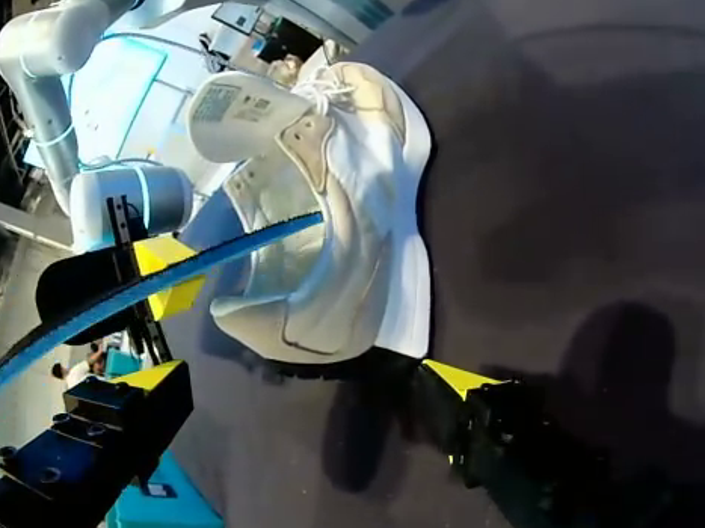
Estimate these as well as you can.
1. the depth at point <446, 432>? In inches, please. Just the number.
3.4
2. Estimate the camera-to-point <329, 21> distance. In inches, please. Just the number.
24.2
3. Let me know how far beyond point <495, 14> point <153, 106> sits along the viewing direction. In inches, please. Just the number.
91.9
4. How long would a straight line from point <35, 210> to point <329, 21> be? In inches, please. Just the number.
271.0
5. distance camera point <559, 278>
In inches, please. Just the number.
5.6
